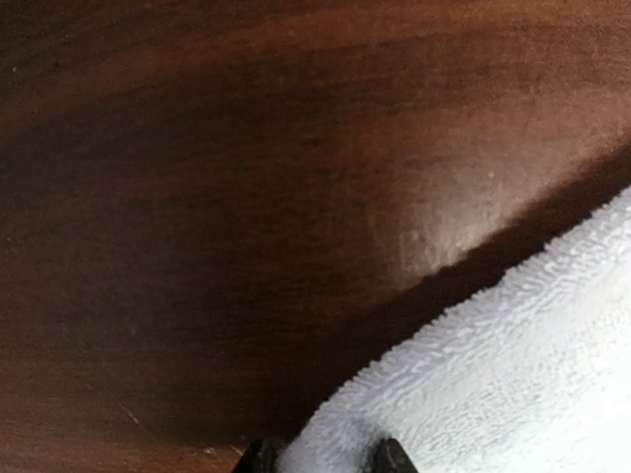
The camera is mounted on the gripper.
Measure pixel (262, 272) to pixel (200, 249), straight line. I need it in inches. It's about 0.5 inches.
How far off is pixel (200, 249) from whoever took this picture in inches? Depth: 3.2 inches.
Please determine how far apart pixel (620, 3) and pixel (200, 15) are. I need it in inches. My estimate is 3.2 inches.
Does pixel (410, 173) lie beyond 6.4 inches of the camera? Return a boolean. False
